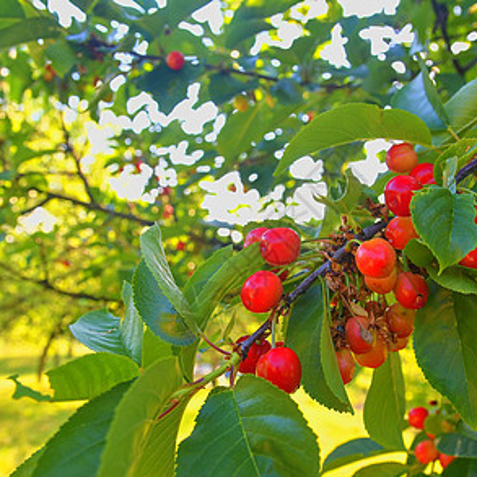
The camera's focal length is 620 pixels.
Q: Which sits in front relative to the camera, the green leaf seen at (354, 131) or the red cherry seen at (280, 368)? Answer in a sentence.
A: Weighing the green leaf seen at (354, 131) against the red cherry seen at (280, 368) for camera distance, the nearer is the red cherry.
Q: Measure the straight-line distance from the green leaf seen at (354, 131) to the red cherry seen at (280, 368). Report lengths in centimetres. Answer in a sentence.
A: The direct distance between the green leaf seen at (354, 131) and the red cherry seen at (280, 368) works out to 12.2 centimeters.
Q: Camera-wise, the surface at (388, 407) or the surface at (261, 293), which is closer? Answer in a sentence.
A: Between the surface at (388, 407) and the surface at (261, 293), the one more in the foreground is the surface at (261, 293).
Q: Estimate the distance that separates the surface at (468, 388) and the surface at (259, 254). Report lengths in centimetres. Answer in a sentence.
A: Taking depth into account, the surface at (468, 388) and the surface at (259, 254) are 10.8 centimeters apart.
Q: What's the z-distance of the surface at (259, 254) from the camera? Report lengths in centimetres. Answer in a sentence.
A: The distance from the camera to the surface at (259, 254) is 28.4 centimeters.
